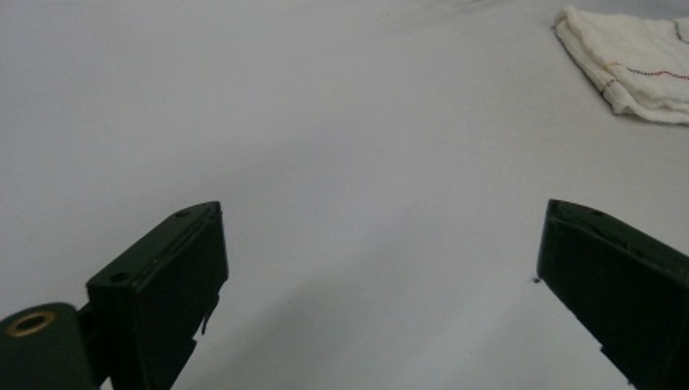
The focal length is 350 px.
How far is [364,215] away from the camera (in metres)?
0.170

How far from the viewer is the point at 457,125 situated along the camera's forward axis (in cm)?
22.1

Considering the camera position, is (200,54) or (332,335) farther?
(200,54)

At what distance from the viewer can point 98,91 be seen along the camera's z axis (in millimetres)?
201

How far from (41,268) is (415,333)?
0.147m

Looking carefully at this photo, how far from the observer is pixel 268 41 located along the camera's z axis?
0.836 feet

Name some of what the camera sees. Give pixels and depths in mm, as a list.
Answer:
- cloth [634, 69]: 264 mm

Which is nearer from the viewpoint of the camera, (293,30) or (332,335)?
(332,335)

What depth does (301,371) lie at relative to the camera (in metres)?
0.125

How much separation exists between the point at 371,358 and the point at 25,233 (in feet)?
0.488

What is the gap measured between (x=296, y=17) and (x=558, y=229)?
10.39 inches

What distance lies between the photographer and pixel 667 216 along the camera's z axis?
0.637 ft

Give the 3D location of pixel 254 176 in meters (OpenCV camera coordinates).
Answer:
(-0.045, -0.010, 0.177)

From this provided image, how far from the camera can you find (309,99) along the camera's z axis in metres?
0.219

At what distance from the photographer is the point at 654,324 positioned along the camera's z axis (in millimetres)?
63

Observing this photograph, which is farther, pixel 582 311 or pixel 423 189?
pixel 423 189

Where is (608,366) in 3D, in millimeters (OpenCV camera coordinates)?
(105, 68, 139)

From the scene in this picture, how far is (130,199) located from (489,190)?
0.584ft
